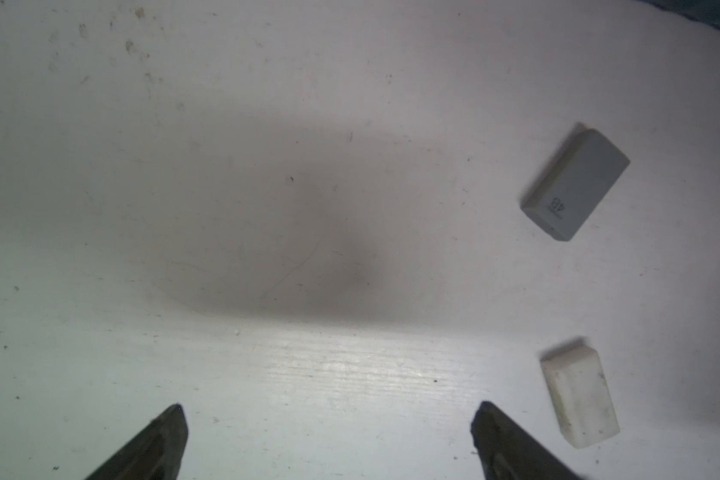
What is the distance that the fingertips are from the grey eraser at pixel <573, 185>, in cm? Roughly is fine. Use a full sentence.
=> From the fingertips, the distance to the grey eraser at pixel <573, 185> comes to 14 centimetres.
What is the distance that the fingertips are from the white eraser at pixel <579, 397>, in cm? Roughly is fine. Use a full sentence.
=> From the fingertips, the distance to the white eraser at pixel <579, 397> comes to 14 centimetres.
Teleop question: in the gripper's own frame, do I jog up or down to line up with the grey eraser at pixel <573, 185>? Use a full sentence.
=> To aim directly at the grey eraser at pixel <573, 185>, the end effector must shift, in its own frame, up.
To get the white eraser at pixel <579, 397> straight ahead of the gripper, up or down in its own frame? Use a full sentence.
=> To aim directly at the white eraser at pixel <579, 397>, the end effector must shift, in its own frame, down.
